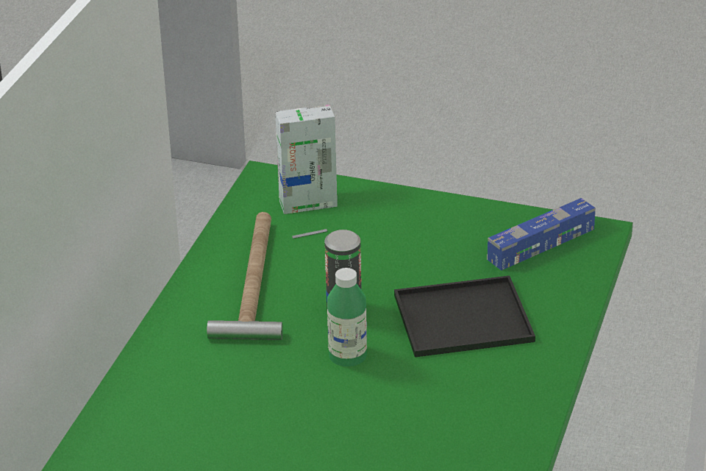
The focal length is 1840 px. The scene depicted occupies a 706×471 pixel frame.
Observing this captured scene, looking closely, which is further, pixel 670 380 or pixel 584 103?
pixel 584 103

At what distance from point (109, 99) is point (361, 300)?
573 millimetres

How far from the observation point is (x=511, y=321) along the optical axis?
2764 millimetres

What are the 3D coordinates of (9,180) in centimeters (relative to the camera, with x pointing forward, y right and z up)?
(261.9, -48.7, 7.8)

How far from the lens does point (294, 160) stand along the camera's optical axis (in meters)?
2.96

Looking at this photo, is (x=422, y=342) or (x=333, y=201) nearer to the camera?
(x=422, y=342)

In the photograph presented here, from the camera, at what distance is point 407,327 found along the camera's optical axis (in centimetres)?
274.2

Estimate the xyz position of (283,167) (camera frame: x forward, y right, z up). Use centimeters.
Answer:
(296.0, -11.2, 10.9)

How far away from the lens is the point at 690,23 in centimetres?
519.7

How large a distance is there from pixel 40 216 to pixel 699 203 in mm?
2161

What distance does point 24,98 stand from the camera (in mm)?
2622

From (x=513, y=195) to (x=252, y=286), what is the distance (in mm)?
1787

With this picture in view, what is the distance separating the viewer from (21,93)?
2.61 m

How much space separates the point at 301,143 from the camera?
2.94m

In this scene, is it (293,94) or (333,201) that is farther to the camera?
(293,94)

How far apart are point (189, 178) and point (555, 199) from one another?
2.977 ft

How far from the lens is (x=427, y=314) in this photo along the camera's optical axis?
2.78 m
